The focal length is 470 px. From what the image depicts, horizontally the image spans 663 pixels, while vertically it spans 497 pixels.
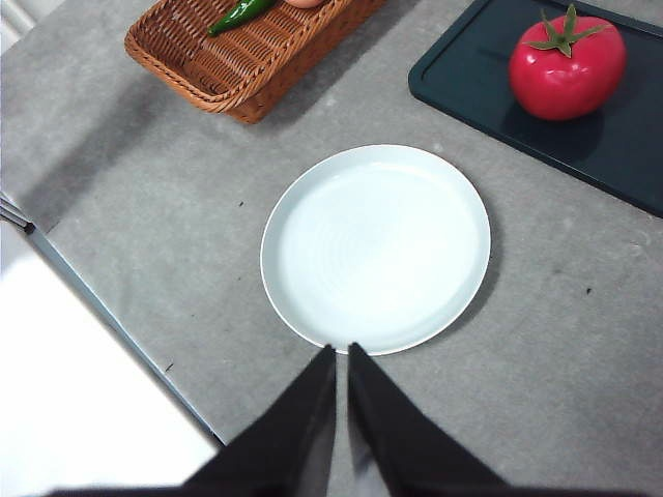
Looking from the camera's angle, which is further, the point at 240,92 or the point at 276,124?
the point at 276,124

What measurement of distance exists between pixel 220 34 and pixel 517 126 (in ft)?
1.158

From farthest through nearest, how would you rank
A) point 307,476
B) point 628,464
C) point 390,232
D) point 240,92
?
point 240,92, point 390,232, point 628,464, point 307,476

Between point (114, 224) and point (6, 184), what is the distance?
179 mm

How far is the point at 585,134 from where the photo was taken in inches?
15.12

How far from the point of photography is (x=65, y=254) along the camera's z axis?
0.474 meters

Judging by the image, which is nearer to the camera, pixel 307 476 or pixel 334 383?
pixel 307 476

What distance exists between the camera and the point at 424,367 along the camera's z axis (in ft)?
1.119

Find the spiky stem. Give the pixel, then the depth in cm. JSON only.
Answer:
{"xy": [563, 41], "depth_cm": 34.8}

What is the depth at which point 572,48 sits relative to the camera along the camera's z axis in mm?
345

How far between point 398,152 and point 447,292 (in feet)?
0.434

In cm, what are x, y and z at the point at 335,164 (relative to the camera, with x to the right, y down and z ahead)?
(-0.4, -7.5, 42.1)

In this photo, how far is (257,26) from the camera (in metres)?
0.535

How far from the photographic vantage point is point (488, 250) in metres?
0.346

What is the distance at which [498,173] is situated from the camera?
0.393m

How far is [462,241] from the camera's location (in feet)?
1.209

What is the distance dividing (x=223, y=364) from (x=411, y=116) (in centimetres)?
28.0

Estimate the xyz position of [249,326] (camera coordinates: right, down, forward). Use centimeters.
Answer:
(-7.6, 6.7, 39.0)
